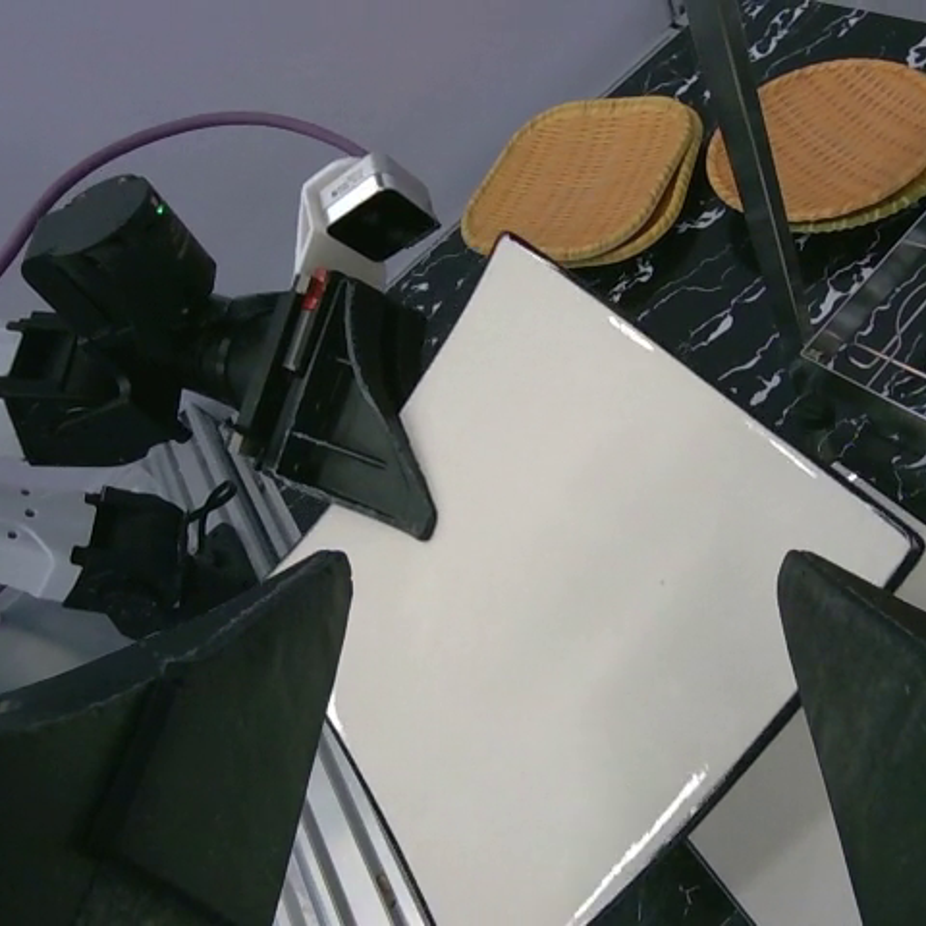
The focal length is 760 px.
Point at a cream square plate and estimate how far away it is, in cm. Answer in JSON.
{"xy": [566, 666], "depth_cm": 27.3}
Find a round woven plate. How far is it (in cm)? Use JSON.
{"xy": [577, 182], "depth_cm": 70.2}
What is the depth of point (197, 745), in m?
0.090
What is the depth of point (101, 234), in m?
0.335
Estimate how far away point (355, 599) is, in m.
0.336
